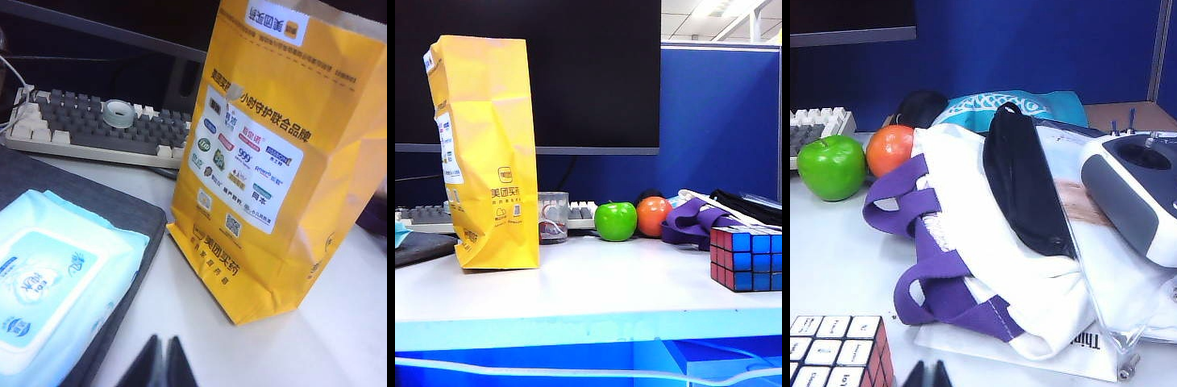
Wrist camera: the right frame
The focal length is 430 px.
Which has the larger distance to the camera, point (x=1055, y=365) or the purple-handled cloth bag at (x=982, y=251)?
the purple-handled cloth bag at (x=982, y=251)

At what distance from the camera does point (x=976, y=319) appear?
~11.8 in

What is the depth separation between point (x=870, y=376) and point (x=944, y=101), the farther of the two?
~15.4 in

Using depth, how far is the purple-handled cloth bag at (x=982, y=251) from point (x=870, y=376)?
~5.3 in

Distance of point (x=948, y=36) from the lens?
~26.0 in

Of the two, point (x=800, y=292) and point (x=1099, y=309), which one is farther back?
point (x=800, y=292)

